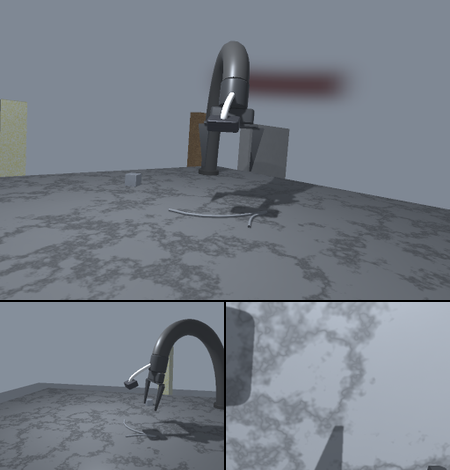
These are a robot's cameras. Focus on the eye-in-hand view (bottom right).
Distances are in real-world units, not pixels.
<question>Give an estimate of the distance between pixel column 281, row 337 and pixel column 413, row 417.</question>
<answer>approx. 0.107 m</answer>
<question>What's the distance to pixel column 344, row 380 from the camera position?</question>
<answer>approx. 0.202 m</answer>
<question>Guess how far pixel column 413, row 417 is from the lens.</question>
<answer>approx. 0.221 m</answer>
<question>If you measured straight from pixel column 262, row 380 to pixel column 344, row 380 with a ruler, what would you get?</question>
<answer>approx. 0.055 m</answer>
<question>How far from the camera would you say pixel column 262, row 380 is?</question>
<answer>approx. 0.193 m</answer>
